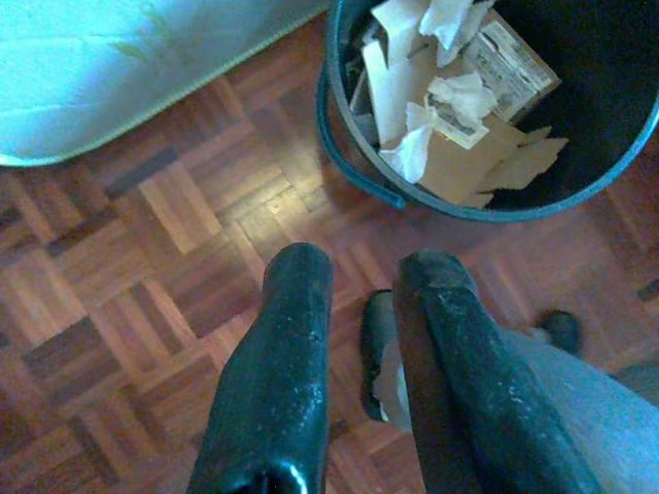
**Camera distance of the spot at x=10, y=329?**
619 millimeters

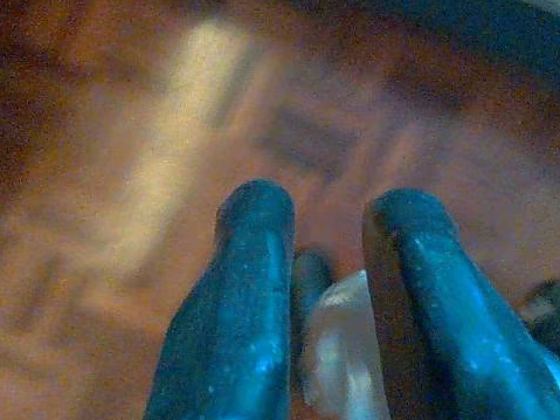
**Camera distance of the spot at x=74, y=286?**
639 millimeters

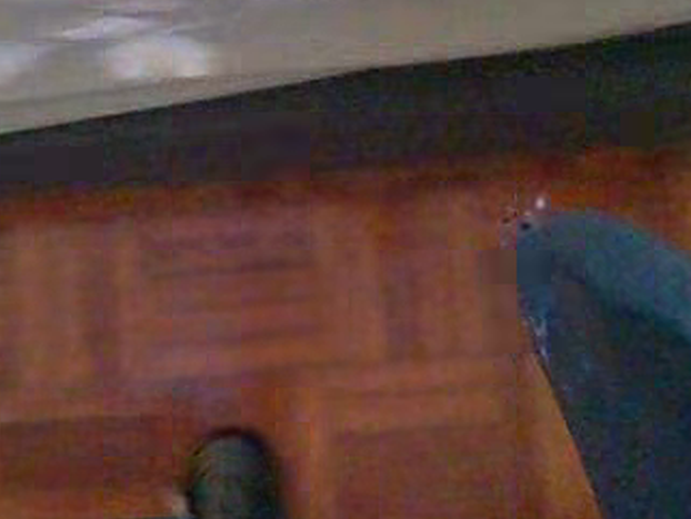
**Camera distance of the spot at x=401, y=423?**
684 millimeters

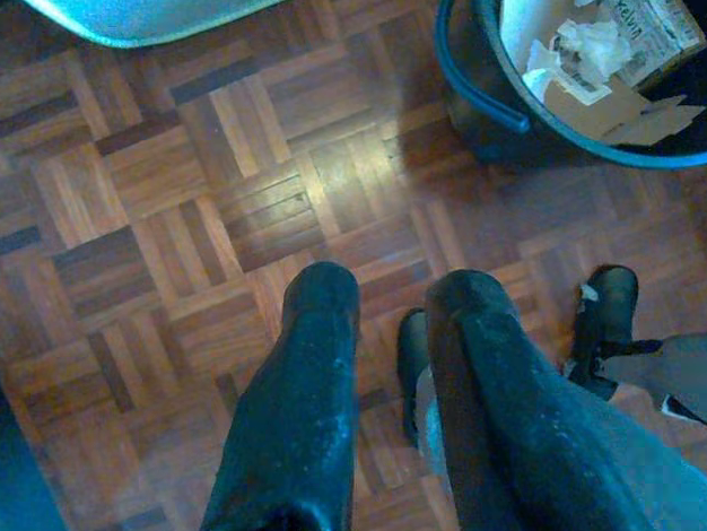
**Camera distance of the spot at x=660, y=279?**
624 millimeters

